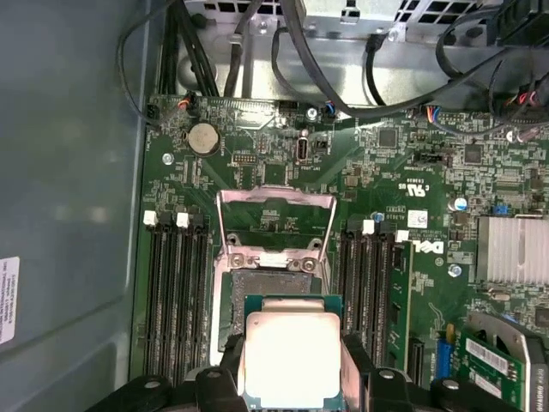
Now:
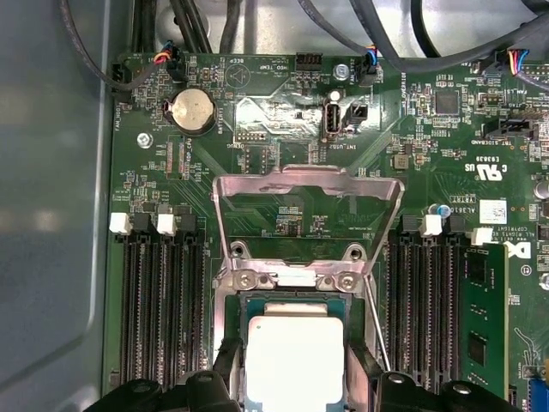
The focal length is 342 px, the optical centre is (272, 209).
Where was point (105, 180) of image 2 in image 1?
[138, 186]
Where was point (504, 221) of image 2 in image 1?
[425, 226]
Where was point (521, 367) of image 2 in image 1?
[432, 331]
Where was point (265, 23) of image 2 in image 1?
[258, 72]
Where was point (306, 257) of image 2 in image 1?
[281, 246]
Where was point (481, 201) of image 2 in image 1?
[409, 211]
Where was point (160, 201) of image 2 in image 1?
[178, 203]
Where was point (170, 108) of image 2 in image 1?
[187, 137]
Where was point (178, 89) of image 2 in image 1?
[193, 122]
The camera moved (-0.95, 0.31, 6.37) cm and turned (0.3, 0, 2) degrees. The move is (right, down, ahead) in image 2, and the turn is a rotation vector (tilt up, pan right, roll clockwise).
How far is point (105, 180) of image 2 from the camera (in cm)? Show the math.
In image 1: (138, 186)
Lens distortion: small
Corrected for the turn = (138, 186) rotated by (-0.3, 0, -2) degrees = (137, 192)
Parallax in x = 137 - 105 = 32 px
Pixels from centre = 137 - 272 = -135 px
Depth = (focal length * move right - pixels from centre * move ahead) / parallax = (342 * (-0.95) - (-135) * 6.37) / 32 = (-324.9 - (-859.95)) / 32 = 535.05 / 32 = 16.7 cm
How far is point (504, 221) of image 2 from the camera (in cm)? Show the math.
In image 1: (425, 226)
Lens distortion: small
Corrected for the turn = (425, 226) rotated by (-0.3, 0, -2) degrees = (426, 222)
Parallax in x = 426 - 504 = -78 px
Pixels from centre = 426 - 272 = 154 px
Depth = (focal length * move right - pixels from centre * move ahead) / parallax = (342 * (-0.95) - 154 * 6.37) / (-78) = (-324.9 - 980.98) / (-78) = -1305.88 / (-78) = 16.7 cm
